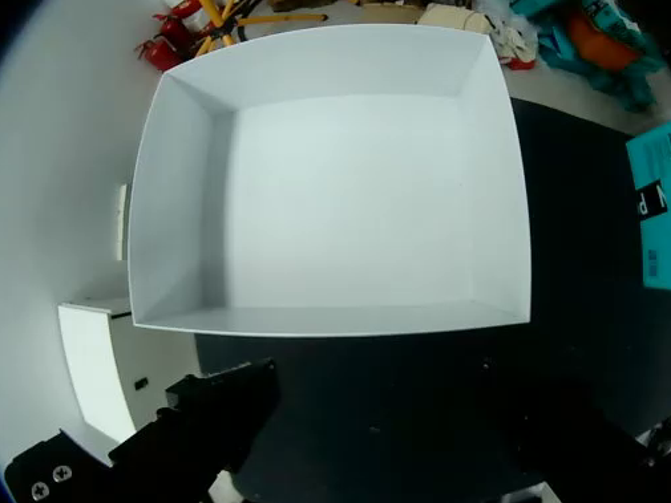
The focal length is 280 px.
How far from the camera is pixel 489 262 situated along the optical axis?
26.4 centimetres

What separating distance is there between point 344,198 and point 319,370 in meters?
0.224

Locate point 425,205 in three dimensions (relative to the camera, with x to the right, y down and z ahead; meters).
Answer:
(0.111, -0.059, 0.333)

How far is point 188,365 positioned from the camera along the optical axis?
102.7 cm

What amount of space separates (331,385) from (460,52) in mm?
437

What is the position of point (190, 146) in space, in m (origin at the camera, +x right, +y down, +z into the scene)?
(-0.205, -0.145, 0.334)

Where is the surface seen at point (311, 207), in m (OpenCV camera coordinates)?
(-0.031, -0.055, 0.352)

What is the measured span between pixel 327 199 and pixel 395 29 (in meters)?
0.219

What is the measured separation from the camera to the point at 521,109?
0.320 meters

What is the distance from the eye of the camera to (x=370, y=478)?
1.070 feet

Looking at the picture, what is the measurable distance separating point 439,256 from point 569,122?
0.340m

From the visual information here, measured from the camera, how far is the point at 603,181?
0.294 metres

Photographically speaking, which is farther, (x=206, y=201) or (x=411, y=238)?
(x=206, y=201)

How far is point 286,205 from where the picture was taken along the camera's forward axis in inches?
14.06

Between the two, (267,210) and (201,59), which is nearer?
(201,59)

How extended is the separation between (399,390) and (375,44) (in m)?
0.419

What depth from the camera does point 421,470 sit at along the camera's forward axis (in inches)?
12.44

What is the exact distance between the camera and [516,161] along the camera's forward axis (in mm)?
194

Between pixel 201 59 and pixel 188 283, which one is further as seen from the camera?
pixel 188 283

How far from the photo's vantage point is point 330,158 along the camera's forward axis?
352 mm

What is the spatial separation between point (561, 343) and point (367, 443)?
12.77 inches
